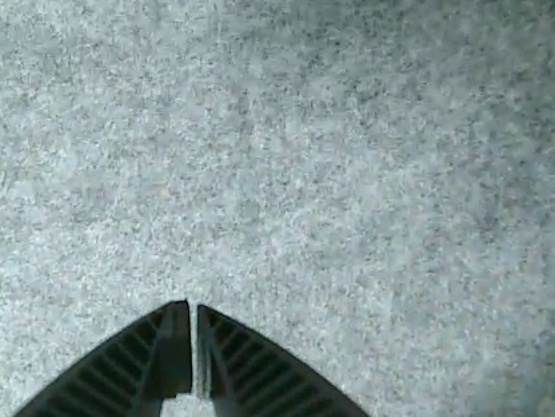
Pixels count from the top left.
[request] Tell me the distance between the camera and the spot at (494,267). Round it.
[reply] 0.23 metres
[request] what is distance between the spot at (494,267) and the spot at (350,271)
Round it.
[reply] 0.05 metres
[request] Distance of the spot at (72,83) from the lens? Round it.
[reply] 0.21 metres
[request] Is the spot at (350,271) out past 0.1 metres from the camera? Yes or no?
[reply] yes
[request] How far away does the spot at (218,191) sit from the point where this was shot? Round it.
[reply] 0.22 metres
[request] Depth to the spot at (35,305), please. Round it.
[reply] 0.23 metres
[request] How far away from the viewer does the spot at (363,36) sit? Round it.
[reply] 0.21 metres
